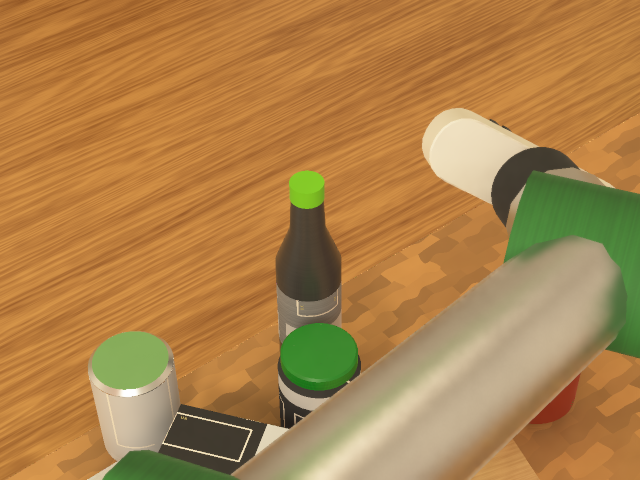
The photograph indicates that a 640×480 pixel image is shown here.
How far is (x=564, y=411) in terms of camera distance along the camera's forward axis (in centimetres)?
107.4

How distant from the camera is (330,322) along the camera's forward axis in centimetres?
106.8

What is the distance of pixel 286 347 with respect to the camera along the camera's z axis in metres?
1.003

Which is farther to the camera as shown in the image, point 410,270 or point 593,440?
point 410,270

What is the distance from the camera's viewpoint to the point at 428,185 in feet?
7.395

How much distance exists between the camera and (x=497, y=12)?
2.695 m

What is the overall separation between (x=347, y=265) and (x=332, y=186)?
0.220m

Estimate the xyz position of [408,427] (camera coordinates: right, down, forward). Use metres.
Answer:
(0.037, 0.079, 0.486)

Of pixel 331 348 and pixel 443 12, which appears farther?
pixel 443 12

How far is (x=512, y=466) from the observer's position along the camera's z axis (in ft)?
3.430

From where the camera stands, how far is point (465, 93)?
2.469 m

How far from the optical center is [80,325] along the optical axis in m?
1.996

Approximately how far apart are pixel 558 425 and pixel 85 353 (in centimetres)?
106.9

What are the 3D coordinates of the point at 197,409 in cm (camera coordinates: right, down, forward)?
(-10.6, 14.6, 99.7)

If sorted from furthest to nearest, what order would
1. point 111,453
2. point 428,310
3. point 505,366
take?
point 428,310 → point 111,453 → point 505,366

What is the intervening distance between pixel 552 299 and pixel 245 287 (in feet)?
4.964

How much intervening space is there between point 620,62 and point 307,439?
87.69 inches
